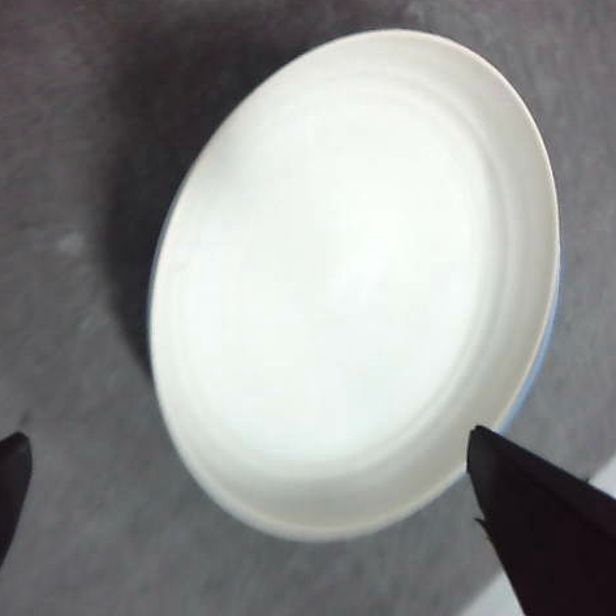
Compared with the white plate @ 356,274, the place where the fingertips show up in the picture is lower.
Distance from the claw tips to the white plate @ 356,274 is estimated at 5.8 in.
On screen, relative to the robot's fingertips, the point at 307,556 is lower.
